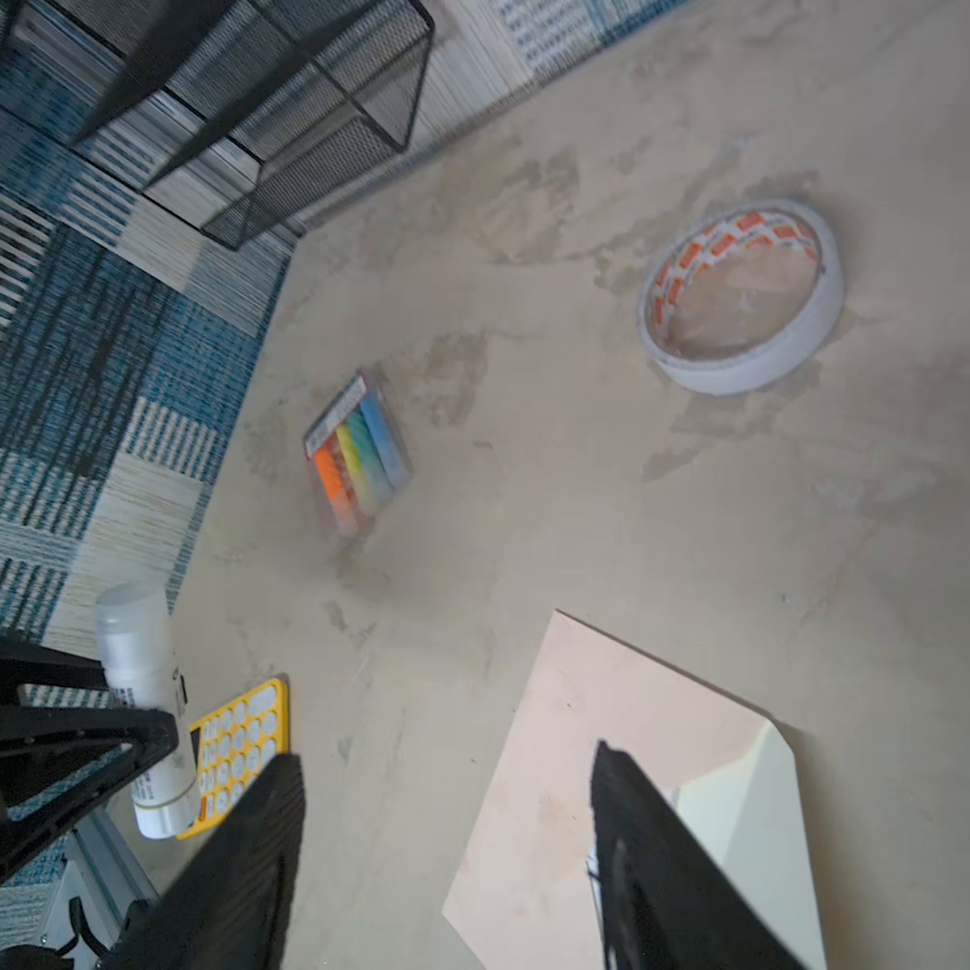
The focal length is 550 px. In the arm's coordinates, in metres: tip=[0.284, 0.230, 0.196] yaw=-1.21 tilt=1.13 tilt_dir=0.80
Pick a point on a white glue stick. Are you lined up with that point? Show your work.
White glue stick: at (131, 608)
Where the gripper would land, going straight down: (751, 789)
Gap right in the picture ≈ -0.159 m
Gap up in the picture ≈ 0.060 m
Picture right, in the arm's axes = (cos(yaw), sin(yaw)) = (cos(-1.21), sin(-1.21)) = (0.353, -0.936)
Picture up, in the arm's axes = (-sin(yaw), cos(yaw)) = (0.936, 0.353)
Move = gap right · picture right + gap up · picture up = -0.159 · (0.353, -0.936) + 0.060 · (0.936, 0.353) = (0.000, 0.170) m
New position = tip + move = (0.284, 0.230) + (0.000, 0.170) = (0.284, 0.400) m
Length of the move = √(0.000² + 0.170²) = 0.170 m
Lined up (within 0.02 m)? 0.170 ≥ 0.02, so no
